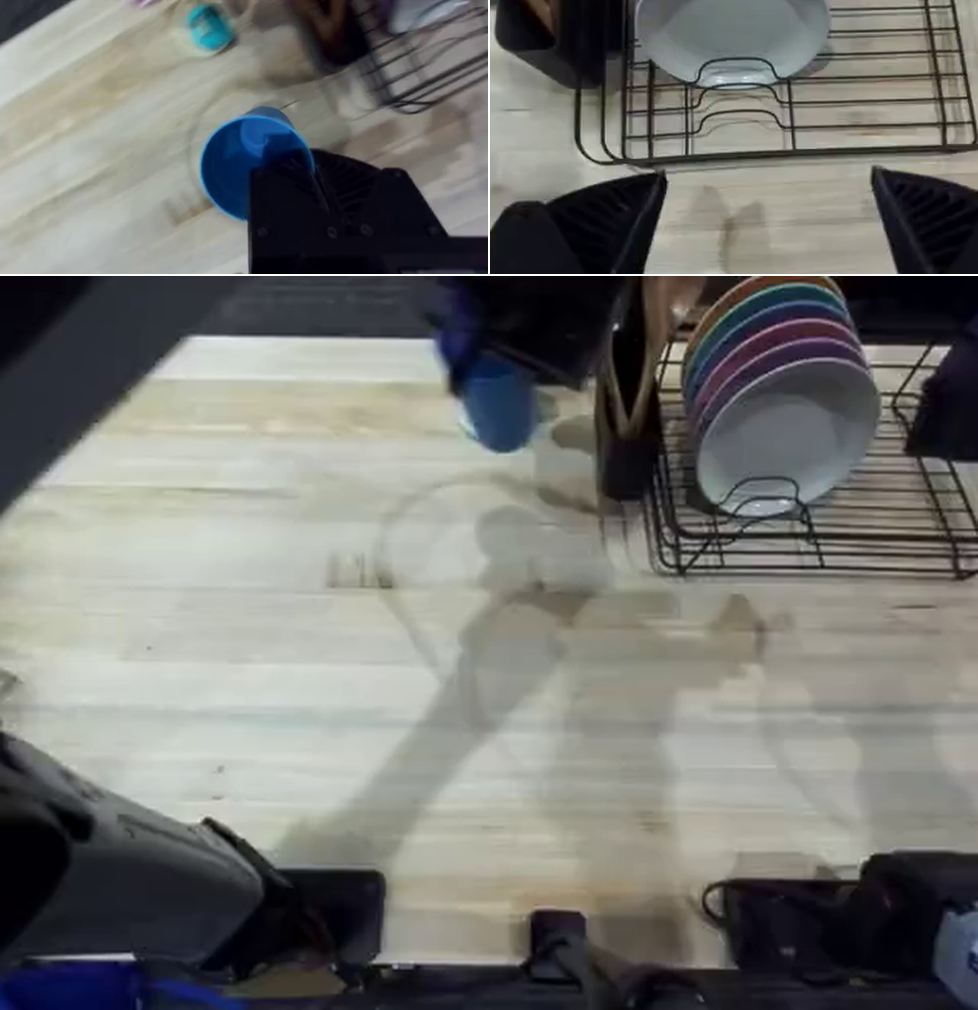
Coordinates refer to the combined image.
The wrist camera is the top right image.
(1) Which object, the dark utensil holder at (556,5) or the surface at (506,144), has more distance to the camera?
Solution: The surface at (506,144).
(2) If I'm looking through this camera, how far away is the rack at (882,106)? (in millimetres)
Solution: 483 millimetres.
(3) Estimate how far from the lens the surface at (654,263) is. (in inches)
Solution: 17.9 inches.
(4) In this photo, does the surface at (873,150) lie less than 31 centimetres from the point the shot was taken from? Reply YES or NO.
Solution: NO.
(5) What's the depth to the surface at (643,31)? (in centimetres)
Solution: 42.0 centimetres.
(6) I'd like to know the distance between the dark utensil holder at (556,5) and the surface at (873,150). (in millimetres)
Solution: 316 millimetres.
